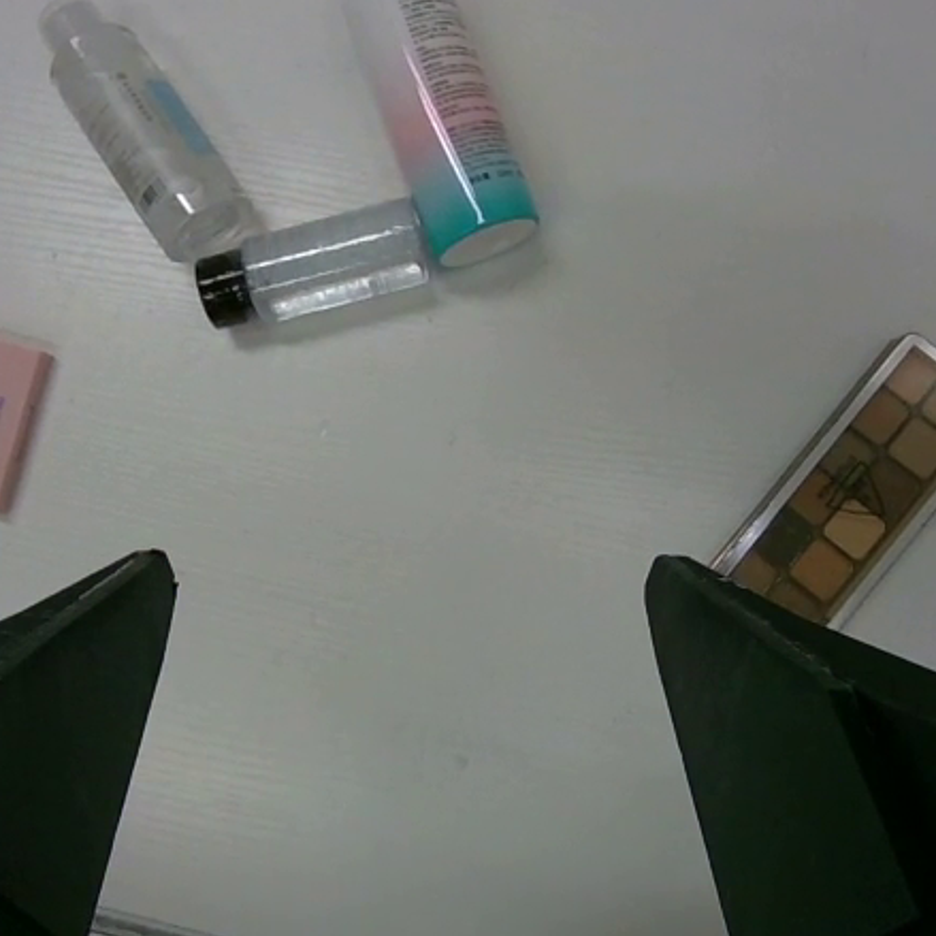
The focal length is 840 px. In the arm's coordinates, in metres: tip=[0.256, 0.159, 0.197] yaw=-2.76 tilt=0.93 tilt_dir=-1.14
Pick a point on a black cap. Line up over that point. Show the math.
Black cap: pixel (220, 276)
Going straight down, the gripper lands at: (446, 542)
Offset right in the image: about -0.086 m
Offset up in the image: about 0.105 m
Image right, in the arm's axes = (cos(yaw), sin(yaw)) = (cos(-2.76), sin(-2.76)) = (-0.928, -0.372)
Image up, in the arm's axes = (-sin(yaw), cos(yaw)) = (0.372, -0.928)
Move = offset right * image right + offset up * image up = -0.086 * (-0.928, -0.372) + 0.105 * (0.372, -0.928) = (0.119, -0.065) m
Target = tip + move = (0.256, 0.159) + (0.119, -0.065) = (0.375, 0.094) m
Length of the move = sqrt(0.119^2 + (-0.065)^2) = 0.136 m
Lined up before the move (within 0.02 m)? 0.136 >= 0.02, so no
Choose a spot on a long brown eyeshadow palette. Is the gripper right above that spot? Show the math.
Long brown eyeshadow palette: pixel (915, 425)
Going straight down, the gripper lands at: (446, 542)
Offset right in the image: about 0.184 m
Offset up in the image: about 0.045 m
Image right, in the arm's axes = (cos(yaw), sin(yaw)) = (cos(-2.76), sin(-2.76)) = (-0.928, -0.372)
Image up, in the arm's axes = (-sin(yaw), cos(yaw)) = (0.372, -0.928)
Move = offset right * image right + offset up * image up = 0.184 * (-0.928, -0.372) + 0.045 * (0.372, -0.928) = (-0.154, -0.110) m
Target = tip + move = (0.256, 0.159) + (-0.154, -0.110) = (0.102, 0.049) m
Length of the move = sqrt((-0.154)^2 + (-0.110)^2) = 0.189 m
Lined up (within 0.02 m)? 0.189 >= 0.02, so no
